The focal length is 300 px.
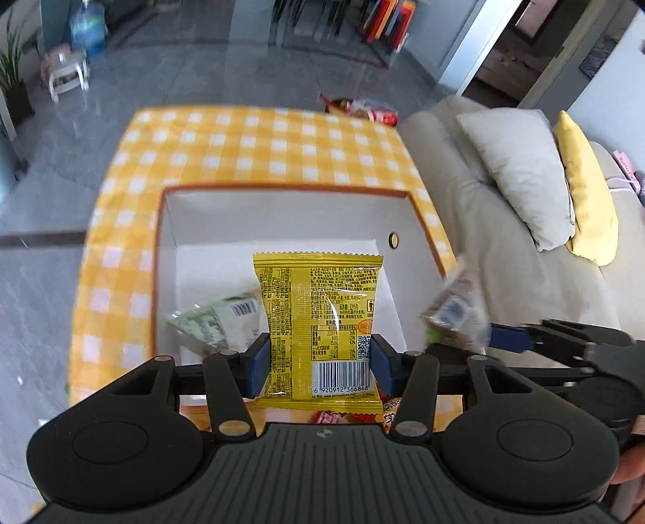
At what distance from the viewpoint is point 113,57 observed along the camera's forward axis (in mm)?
1202

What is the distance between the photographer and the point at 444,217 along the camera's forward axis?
0.699m

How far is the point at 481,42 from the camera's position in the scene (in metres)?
1.491

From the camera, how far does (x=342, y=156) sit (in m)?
0.536

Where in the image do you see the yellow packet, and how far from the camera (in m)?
[318, 327], 0.141 m

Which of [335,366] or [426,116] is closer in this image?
[335,366]

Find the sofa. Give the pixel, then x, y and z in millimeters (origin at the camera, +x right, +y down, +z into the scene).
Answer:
[475, 194], at (373, -185, 657)

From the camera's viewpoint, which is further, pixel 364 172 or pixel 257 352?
pixel 364 172

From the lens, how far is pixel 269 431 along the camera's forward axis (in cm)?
5.9

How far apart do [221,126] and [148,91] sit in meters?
1.085

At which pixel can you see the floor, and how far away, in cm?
(225, 69), 134.9 cm

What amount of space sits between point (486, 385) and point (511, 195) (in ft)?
2.338

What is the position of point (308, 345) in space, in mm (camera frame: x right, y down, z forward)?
(-7, 36, 140)

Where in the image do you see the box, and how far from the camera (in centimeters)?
[419, 226], 35.2 centimeters

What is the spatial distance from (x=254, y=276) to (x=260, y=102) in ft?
3.979

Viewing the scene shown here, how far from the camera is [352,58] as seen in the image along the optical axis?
1.863 m

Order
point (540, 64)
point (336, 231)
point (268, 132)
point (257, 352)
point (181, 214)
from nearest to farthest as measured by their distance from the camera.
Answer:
point (257, 352) → point (181, 214) → point (336, 231) → point (268, 132) → point (540, 64)

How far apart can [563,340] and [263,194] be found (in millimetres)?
307

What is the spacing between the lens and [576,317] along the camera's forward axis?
1.713 ft

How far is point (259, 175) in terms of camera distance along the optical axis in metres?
0.457

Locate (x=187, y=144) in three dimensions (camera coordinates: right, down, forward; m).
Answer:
(-0.235, -0.215, 0.449)
